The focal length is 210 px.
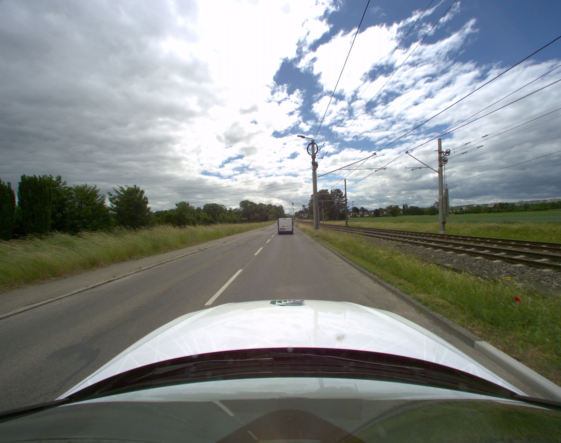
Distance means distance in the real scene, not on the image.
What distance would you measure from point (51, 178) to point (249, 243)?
13.5m

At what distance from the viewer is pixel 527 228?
1417cm

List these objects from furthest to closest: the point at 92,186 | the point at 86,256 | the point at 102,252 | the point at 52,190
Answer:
the point at 92,186, the point at 52,190, the point at 102,252, the point at 86,256

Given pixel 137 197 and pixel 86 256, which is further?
pixel 137 197

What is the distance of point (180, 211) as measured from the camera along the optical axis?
1097 inches

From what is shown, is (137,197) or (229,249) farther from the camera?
(137,197)

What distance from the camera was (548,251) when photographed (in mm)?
8318

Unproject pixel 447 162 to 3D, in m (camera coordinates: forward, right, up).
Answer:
(17.91, 13.93, 4.82)

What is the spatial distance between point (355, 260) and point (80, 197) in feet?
61.9

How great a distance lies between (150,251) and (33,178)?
833 centimetres

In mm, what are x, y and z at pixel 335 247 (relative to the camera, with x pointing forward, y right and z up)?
(11256, 2732, -1432)

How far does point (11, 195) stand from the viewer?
1135 cm

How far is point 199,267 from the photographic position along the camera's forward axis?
771cm

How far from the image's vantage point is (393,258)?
5.96 m

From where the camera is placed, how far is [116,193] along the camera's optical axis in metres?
17.0

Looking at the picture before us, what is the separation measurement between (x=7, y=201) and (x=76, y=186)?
4.26 meters

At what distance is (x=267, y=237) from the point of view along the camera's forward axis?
72.2ft

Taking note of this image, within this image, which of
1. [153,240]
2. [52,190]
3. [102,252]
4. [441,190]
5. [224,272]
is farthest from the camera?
[441,190]

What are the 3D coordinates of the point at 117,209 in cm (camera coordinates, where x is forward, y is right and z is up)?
(1658, -1318, 83)

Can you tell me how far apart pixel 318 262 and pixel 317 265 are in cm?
64

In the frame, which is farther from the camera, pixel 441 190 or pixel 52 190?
pixel 441 190

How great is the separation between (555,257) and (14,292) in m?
15.6

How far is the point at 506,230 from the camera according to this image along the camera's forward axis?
1527 centimetres
